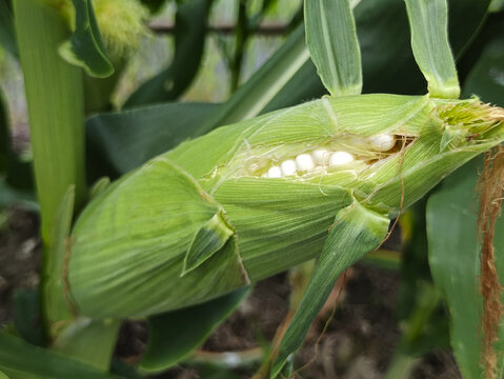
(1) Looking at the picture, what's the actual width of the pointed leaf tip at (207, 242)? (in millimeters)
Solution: Close to 10 millimeters.
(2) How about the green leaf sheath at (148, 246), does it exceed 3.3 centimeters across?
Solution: Yes
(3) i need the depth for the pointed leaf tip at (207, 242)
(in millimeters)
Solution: It's about 269 millimeters away.
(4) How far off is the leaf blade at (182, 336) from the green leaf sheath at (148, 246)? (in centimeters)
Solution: 10.8 centimeters
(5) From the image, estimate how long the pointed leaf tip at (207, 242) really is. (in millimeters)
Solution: That's around 25 millimeters.
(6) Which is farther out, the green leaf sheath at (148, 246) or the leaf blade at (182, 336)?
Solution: Probably the leaf blade.
